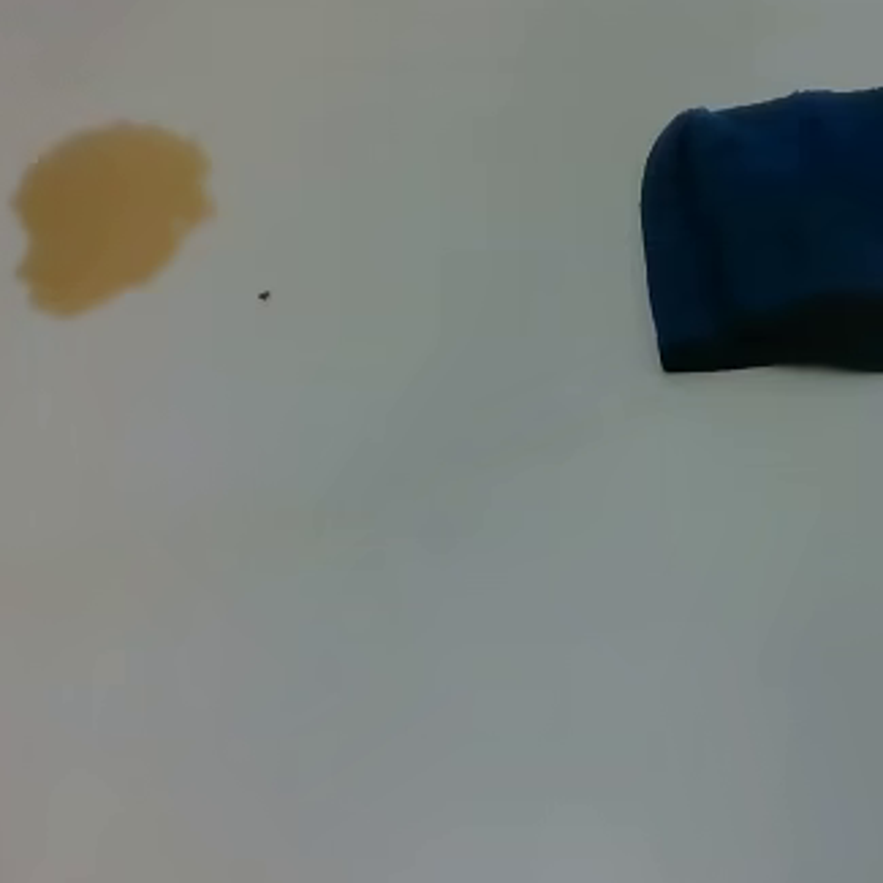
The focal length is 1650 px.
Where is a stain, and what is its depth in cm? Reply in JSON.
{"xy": [107, 207], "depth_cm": 62.0}
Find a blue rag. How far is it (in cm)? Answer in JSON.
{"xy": [819, 224], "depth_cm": 59.8}
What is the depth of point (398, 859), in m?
0.48
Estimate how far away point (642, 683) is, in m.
0.52
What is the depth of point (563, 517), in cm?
54.7
